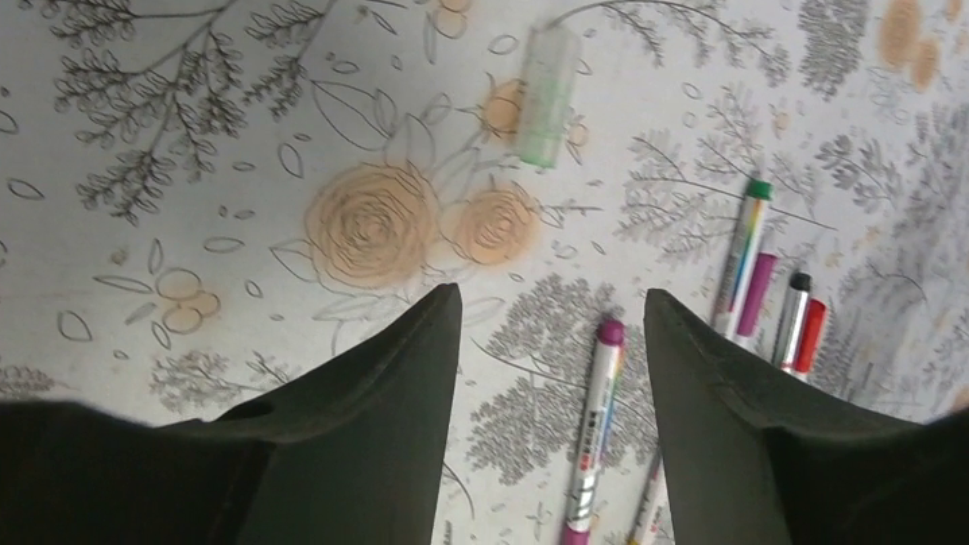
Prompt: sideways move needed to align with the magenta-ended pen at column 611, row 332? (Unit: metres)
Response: right 0.021 metres

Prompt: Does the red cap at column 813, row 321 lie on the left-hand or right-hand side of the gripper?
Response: right

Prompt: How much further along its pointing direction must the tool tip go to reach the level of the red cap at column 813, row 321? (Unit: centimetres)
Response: roughly 8.7 centimetres

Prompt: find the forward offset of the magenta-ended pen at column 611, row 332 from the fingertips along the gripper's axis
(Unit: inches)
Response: roughly 1.4 inches

